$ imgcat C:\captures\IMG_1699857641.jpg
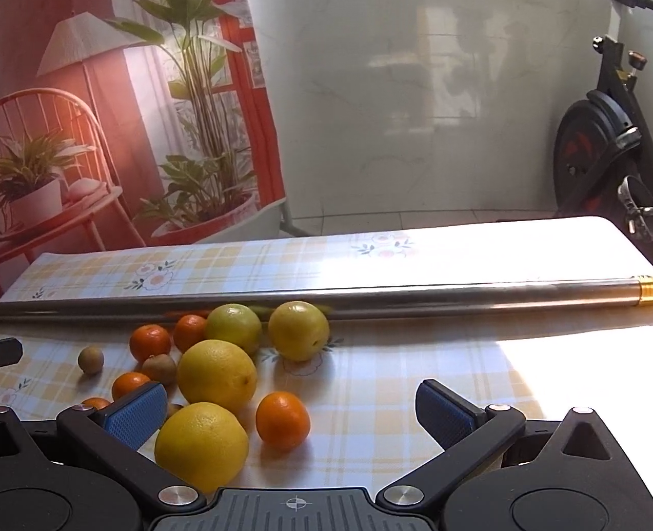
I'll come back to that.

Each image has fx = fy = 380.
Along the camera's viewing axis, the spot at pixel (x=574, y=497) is 4.5 centimeters out.
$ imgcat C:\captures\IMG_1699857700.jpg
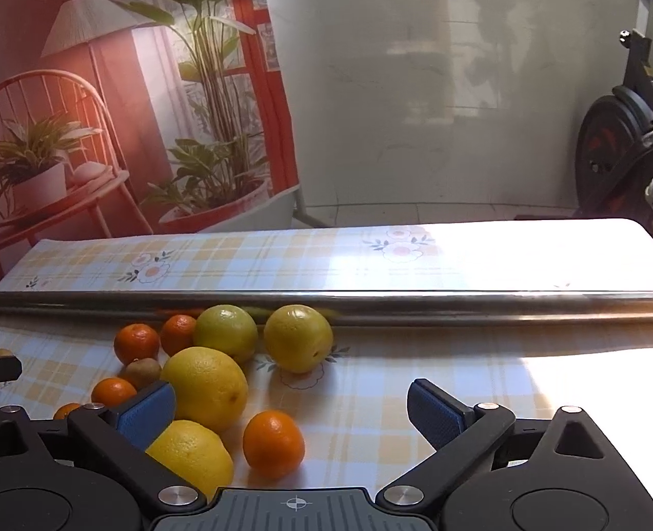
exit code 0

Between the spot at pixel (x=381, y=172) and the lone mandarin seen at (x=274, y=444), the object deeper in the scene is the spot at pixel (x=381, y=172).
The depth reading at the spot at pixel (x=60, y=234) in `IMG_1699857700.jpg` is 77.9 centimeters.
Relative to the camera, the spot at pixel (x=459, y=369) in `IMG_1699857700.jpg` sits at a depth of 24.7 centimeters.
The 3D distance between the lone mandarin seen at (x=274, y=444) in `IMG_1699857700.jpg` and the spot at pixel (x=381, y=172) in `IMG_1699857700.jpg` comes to 126.1 centimeters.
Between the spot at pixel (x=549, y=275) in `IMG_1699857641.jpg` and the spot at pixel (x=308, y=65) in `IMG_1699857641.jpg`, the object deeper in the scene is the spot at pixel (x=308, y=65) in `IMG_1699857641.jpg`.
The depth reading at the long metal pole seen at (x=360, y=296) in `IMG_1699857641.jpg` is 31.7 centimeters.
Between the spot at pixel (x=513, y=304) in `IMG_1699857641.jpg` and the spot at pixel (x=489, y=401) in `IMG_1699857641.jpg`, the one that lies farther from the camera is the spot at pixel (x=513, y=304) in `IMG_1699857641.jpg`.
